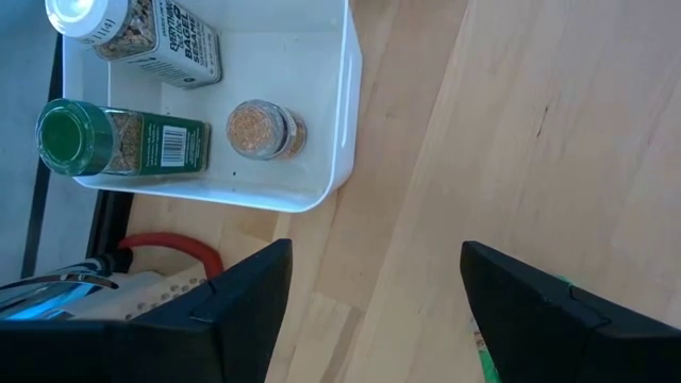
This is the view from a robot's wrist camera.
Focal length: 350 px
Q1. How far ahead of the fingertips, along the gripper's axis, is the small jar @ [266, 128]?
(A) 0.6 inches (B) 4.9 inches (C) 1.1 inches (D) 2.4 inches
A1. B

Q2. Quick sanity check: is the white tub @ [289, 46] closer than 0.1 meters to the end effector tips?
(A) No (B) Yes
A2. A

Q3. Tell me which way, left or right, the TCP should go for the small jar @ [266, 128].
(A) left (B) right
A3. A

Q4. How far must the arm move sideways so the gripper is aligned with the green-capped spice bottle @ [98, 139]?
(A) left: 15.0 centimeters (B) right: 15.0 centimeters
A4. A

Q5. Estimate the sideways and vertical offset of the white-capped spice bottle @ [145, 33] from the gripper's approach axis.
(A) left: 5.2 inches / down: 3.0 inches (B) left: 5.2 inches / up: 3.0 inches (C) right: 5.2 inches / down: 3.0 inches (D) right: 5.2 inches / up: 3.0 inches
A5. B

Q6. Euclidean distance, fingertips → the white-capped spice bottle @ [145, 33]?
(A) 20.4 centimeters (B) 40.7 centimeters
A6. A

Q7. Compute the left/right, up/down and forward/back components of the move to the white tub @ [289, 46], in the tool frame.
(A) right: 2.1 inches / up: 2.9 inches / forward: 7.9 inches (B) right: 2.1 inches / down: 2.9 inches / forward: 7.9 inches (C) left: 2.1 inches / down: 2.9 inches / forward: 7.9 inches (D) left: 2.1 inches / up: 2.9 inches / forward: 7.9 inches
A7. D

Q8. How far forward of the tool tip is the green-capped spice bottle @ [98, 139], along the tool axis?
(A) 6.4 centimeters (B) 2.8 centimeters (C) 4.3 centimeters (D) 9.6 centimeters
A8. D

